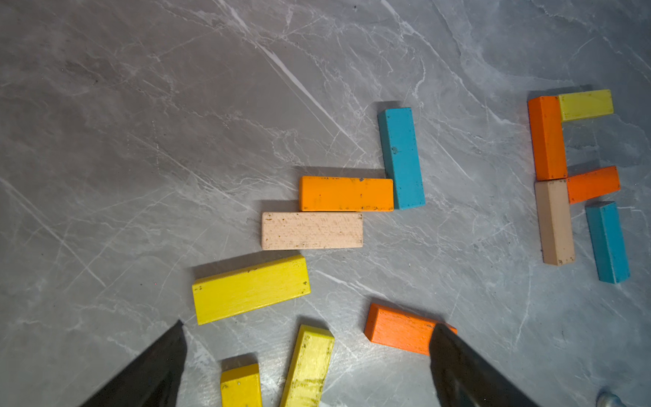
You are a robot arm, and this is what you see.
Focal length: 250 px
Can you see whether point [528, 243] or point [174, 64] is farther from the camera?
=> Point [528, 243] is the farther one.
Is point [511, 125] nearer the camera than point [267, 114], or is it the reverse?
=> Closer: point [267, 114]
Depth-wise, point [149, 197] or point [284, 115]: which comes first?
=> Point [149, 197], I think.
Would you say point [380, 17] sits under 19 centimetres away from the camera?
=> Nope
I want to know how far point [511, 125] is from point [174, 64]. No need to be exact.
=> 35 centimetres
